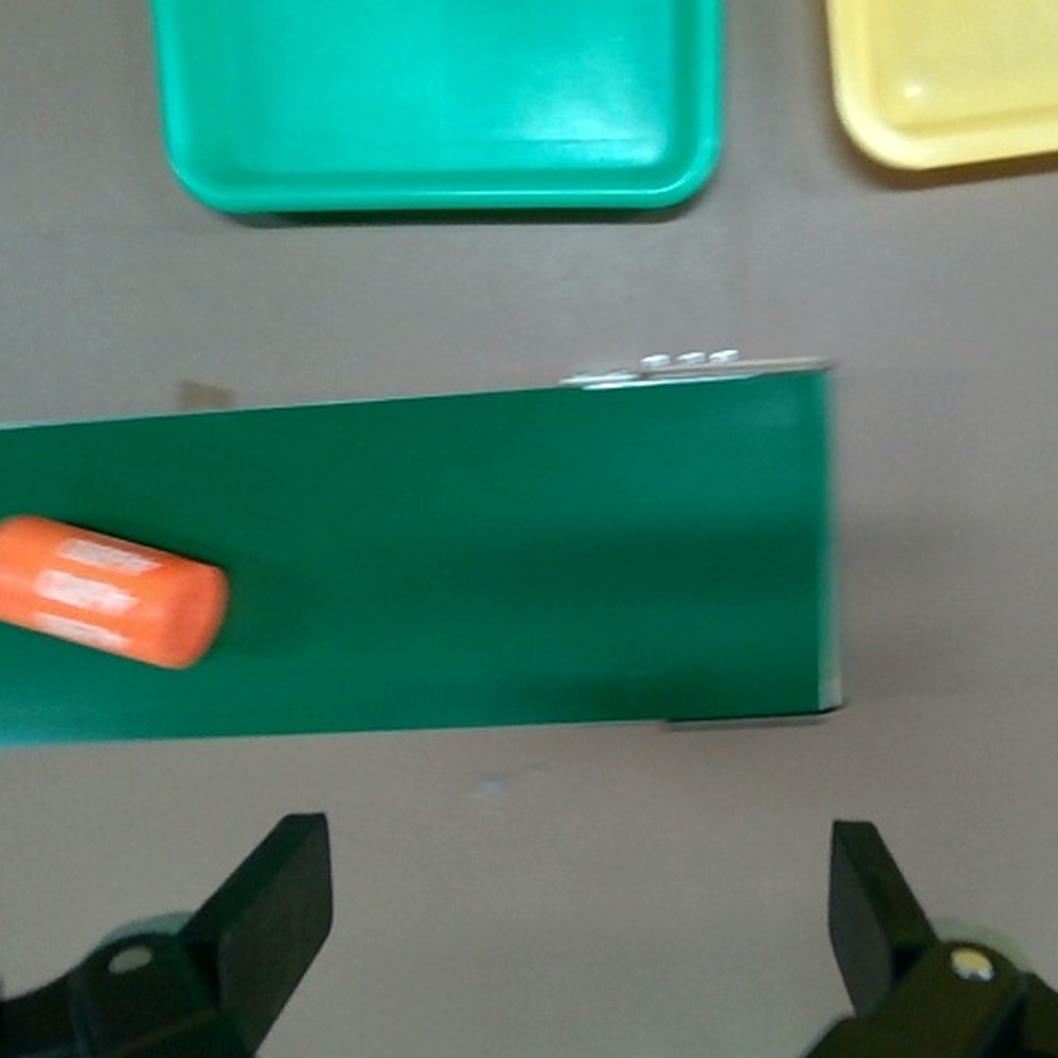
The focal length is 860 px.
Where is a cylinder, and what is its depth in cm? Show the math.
Position in the image: (95, 591)
Edge pixels: (80, 645), (110, 536)
Apparent span = sqrt((110 - 80)^2 + (645 - 536)^2) = 113 px
Real span: about 4.7 cm
Depth = focal length * real span / apparent span = 860 * 4.7 / 113 = 35.8 cm
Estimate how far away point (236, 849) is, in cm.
48.4
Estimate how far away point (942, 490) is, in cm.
42.6
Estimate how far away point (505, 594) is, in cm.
37.1
